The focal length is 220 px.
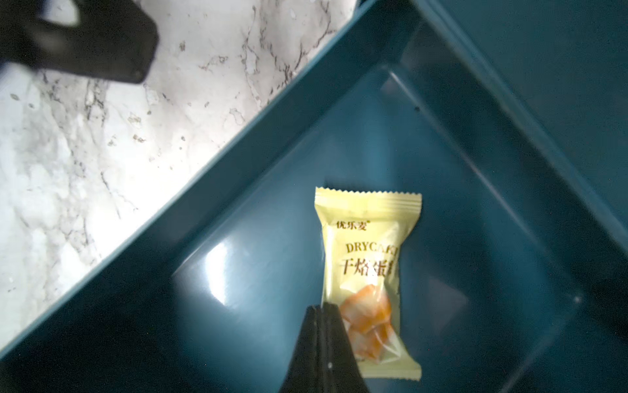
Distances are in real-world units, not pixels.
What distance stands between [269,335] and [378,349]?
0.188 ft

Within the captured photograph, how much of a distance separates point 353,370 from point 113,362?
4.25 inches

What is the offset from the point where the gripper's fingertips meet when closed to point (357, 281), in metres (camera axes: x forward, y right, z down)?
(0.010, 0.019, -0.012)

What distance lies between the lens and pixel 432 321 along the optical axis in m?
0.126

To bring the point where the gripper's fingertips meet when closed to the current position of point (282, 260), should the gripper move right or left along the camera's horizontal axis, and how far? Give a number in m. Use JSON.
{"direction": "left", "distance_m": 0.018}

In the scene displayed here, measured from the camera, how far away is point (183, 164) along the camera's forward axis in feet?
0.403

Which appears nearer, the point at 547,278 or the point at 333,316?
the point at 333,316

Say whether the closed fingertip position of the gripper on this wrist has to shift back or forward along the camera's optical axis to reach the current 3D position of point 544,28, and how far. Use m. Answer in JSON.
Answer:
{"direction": "back", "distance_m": 0.030}

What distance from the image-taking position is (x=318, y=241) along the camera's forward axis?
0.123m

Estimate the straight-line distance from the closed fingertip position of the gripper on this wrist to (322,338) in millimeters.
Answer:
20

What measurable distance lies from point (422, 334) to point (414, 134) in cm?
10.6

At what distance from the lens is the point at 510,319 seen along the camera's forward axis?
0.129 m

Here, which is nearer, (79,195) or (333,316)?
(333,316)

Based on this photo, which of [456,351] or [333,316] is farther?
[456,351]

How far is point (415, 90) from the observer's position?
125 millimetres

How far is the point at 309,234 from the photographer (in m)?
0.123

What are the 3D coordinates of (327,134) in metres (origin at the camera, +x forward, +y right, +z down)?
(0.125, 0.007, -0.032)

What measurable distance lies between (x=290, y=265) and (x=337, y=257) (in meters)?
0.029

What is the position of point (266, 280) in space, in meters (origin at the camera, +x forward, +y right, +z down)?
(0.120, -0.027, 0.043)

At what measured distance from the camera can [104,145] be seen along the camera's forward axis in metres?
0.121

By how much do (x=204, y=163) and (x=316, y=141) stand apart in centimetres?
6.4

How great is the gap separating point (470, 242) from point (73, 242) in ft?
0.725

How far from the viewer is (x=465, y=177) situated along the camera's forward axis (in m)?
0.129

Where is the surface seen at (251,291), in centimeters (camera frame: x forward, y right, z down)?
(11.9, -3.4, 4.9)

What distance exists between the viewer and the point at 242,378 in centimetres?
11.7
